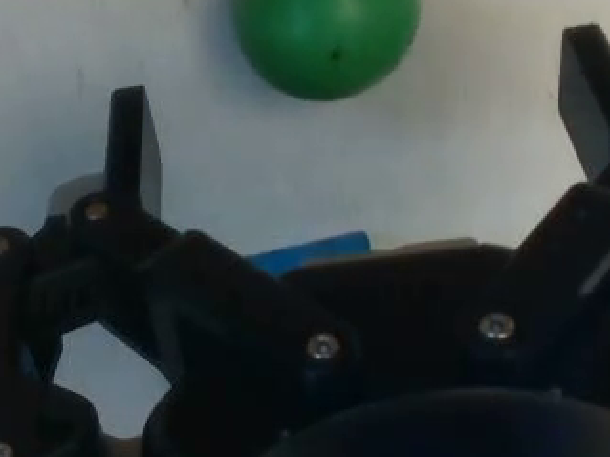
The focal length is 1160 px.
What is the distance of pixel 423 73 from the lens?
1.043ft

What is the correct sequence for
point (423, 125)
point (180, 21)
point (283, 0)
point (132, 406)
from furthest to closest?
1. point (132, 406)
2. point (423, 125)
3. point (180, 21)
4. point (283, 0)

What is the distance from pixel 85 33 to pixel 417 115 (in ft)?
0.308

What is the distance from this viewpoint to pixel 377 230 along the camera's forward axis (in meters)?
0.346

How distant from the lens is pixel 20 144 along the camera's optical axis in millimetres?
316

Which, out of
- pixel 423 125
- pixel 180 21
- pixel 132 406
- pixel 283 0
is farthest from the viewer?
pixel 132 406

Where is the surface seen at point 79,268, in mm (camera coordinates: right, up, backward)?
(-34, -6, -175)

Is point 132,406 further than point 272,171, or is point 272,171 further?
point 132,406

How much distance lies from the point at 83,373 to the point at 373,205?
0.356 feet

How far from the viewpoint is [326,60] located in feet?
0.870

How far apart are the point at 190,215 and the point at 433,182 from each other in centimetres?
7.1

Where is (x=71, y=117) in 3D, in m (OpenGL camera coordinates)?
(-0.064, 0.030, -0.314)

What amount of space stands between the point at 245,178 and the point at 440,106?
0.189 feet

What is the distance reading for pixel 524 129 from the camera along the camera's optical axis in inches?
13.04

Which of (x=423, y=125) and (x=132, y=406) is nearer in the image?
(x=423, y=125)

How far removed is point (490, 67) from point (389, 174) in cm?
4.1

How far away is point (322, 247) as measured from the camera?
1.122 ft

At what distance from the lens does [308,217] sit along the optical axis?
34.1 cm

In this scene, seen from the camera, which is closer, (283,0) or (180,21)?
(283,0)

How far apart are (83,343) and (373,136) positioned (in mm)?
113

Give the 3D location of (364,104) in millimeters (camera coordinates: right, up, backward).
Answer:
(16, 34, -321)

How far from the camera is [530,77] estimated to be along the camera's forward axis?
1.057 feet

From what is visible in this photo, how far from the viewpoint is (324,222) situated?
342 mm
